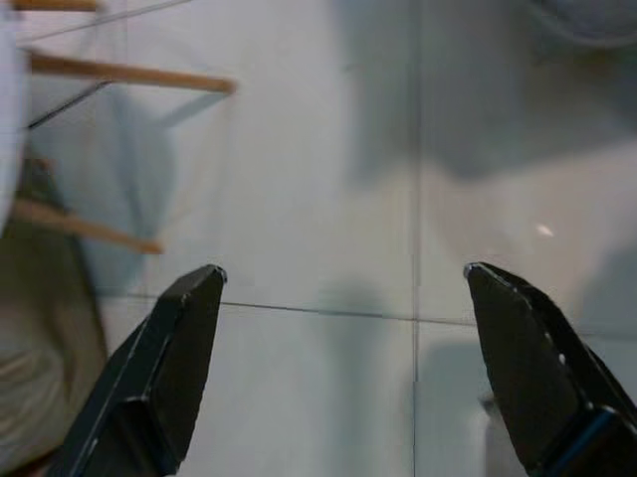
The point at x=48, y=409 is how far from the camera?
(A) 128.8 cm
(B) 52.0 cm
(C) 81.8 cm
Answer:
(C)
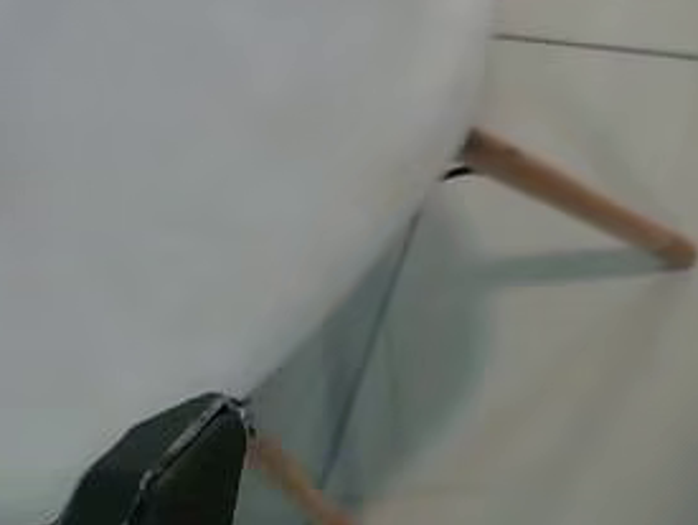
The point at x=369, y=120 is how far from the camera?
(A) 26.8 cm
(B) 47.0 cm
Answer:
(B)
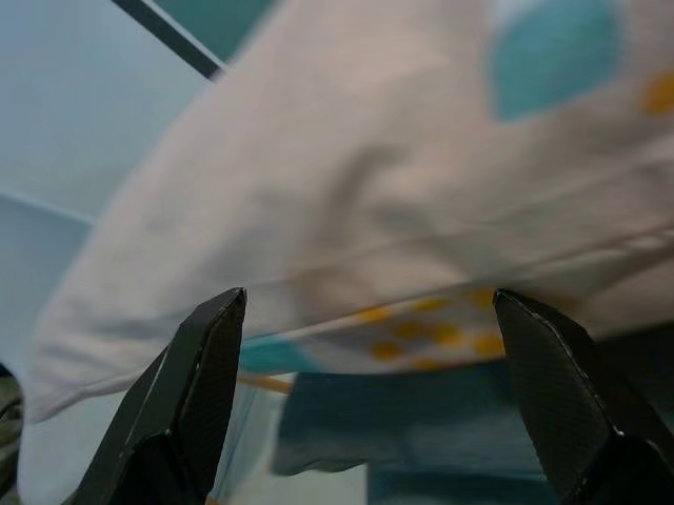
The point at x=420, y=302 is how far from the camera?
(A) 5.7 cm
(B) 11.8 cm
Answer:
(B)
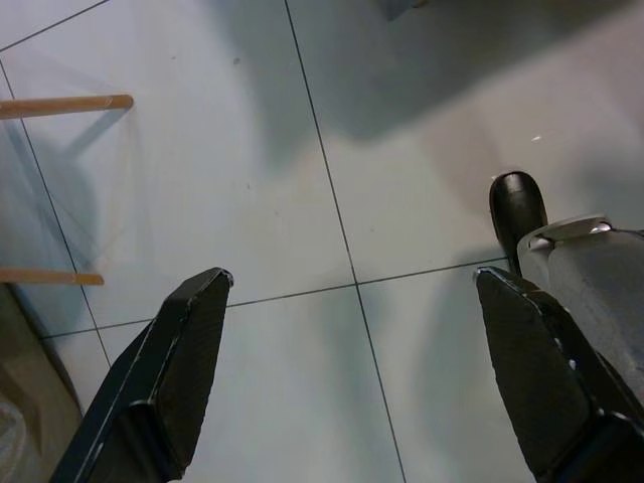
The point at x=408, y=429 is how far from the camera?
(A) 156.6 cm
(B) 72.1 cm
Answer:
(B)
